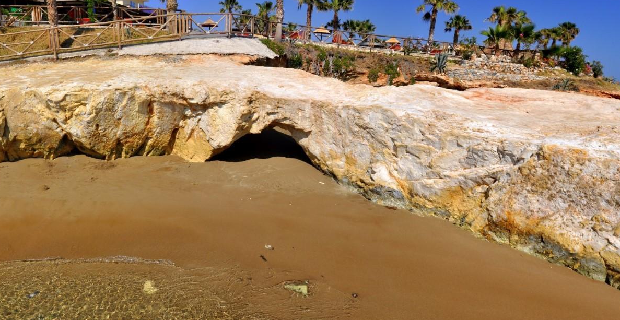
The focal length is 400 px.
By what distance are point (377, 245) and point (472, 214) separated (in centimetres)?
172

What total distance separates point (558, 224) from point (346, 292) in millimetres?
3222

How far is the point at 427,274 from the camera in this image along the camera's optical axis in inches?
217

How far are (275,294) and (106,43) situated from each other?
13.2 metres

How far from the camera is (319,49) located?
23.9 metres

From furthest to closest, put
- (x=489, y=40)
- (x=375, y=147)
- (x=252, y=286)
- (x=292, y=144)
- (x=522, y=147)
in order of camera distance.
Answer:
(x=489, y=40) → (x=292, y=144) → (x=375, y=147) → (x=522, y=147) → (x=252, y=286)

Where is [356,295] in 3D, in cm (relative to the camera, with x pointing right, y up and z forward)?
(59, -174, 507)

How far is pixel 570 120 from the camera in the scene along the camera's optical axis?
7.00m

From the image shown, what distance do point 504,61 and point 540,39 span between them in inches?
250

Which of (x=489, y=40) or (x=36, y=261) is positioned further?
(x=489, y=40)

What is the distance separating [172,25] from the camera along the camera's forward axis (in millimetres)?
16186

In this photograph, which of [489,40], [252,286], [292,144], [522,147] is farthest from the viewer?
[489,40]

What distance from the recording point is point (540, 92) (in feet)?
30.2

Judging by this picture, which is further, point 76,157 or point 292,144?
point 292,144

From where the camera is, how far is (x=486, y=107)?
7.99m

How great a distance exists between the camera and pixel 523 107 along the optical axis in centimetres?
802

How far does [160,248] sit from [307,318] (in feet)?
8.89

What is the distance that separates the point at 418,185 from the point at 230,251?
11.6 ft

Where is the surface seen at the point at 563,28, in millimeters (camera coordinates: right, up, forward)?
(21034, 10919, 33648)

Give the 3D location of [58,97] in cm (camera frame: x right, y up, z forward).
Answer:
(-535, 132, 836)

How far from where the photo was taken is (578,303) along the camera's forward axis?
493cm

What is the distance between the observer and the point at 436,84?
12575 millimetres

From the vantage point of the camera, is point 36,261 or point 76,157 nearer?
point 36,261
